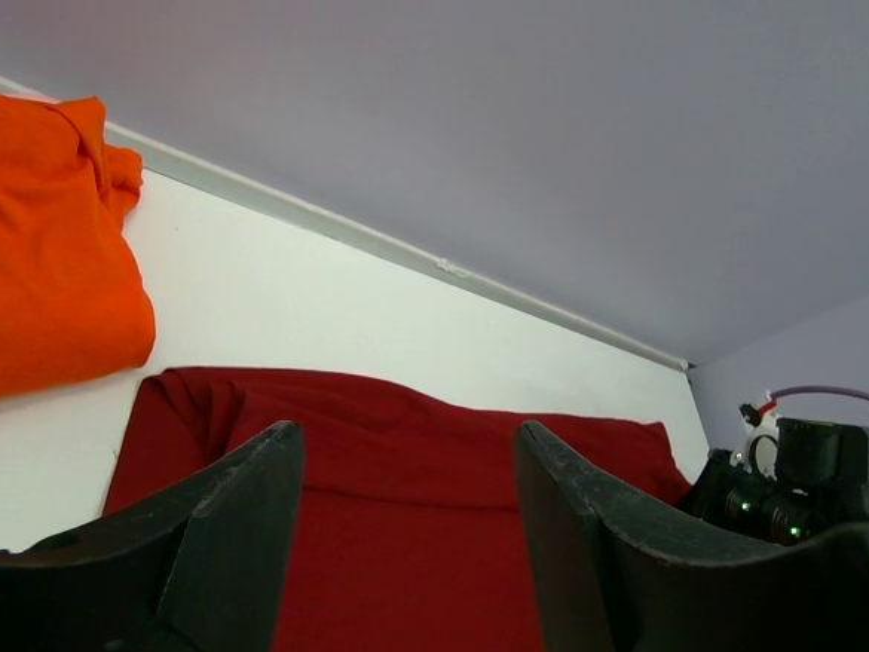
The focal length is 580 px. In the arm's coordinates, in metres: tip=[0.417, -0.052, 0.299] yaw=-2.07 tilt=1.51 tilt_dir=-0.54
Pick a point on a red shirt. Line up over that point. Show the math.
Red shirt: at (397, 579)
Where the gripper would land: (133, 611)
Error right in the image: about 0.182 m
Error up in the image: about 0.047 m
Image right, in the arm's axes = (cos(yaw), sin(yaw)) = (cos(-2.07), sin(-2.07)) = (-0.479, -0.878)
Image up, in the arm's axes = (-sin(yaw), cos(yaw)) = (0.878, -0.479)
Move = error right * image right + error up * image up = 0.182 * (-0.479, -0.878) + 0.047 * (0.878, -0.479) = (-0.046, -0.182) m
Target = tip + move = (0.417, -0.052) + (-0.046, -0.182) = (0.371, -0.234) m
Length of the move = sqrt((-0.046)^2 + (-0.182)^2) = 0.188 m
Lined up before the move (within 0.02 m)? 0.188 >= 0.02, so no
